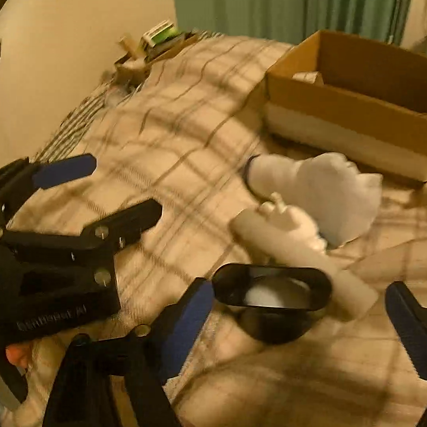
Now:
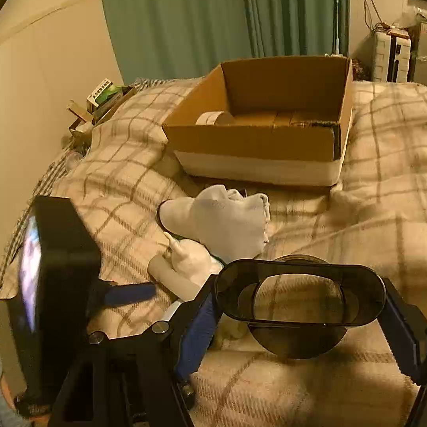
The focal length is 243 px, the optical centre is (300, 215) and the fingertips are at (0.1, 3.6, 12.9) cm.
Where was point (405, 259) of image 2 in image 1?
out of view
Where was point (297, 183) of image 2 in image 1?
[392, 171]
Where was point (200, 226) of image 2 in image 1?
[310, 192]
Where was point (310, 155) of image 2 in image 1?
[419, 147]
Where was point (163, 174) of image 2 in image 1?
[247, 126]
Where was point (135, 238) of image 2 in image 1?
[214, 190]
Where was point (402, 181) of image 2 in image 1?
out of view
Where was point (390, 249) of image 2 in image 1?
out of view
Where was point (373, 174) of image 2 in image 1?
out of view
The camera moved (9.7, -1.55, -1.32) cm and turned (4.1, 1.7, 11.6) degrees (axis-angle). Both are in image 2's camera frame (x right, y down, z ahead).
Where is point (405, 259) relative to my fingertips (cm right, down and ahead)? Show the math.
Same point in image 1: out of view, so can't triangulate
Depth ≈ 13.2 cm
Right of the camera ≈ 6.2 cm
Down from the camera ≈ 2.6 cm
From the fingertips = (right, down, depth) - fingertips = (6.2, 2.6, 13.2) - (0.1, 3.6, 12.9) = (6.1, -1.0, 0.3) cm
Is that point where the fingertips would close? no
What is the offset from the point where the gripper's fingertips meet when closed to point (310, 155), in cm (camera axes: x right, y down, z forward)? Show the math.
Same point in image 1: (419, 147)
Lens distortion: too large to triangulate
Depth ≈ 24.7 cm
Right of the camera = (x - centre x) · depth / focal length = (310 - 300) · 24.7 / 243 = 1.0 cm
Down from the camera = (y - centre y) · depth / focal length = (155 - 215) · 24.7 / 243 = -6.1 cm
From the fingertips = (right, down, depth) - fingertips = (1.0, -6.1, 24.7) - (0.1, 3.6, 12.9) = (0.9, -9.7, 11.8) cm
Is that point where the fingertips would close? no
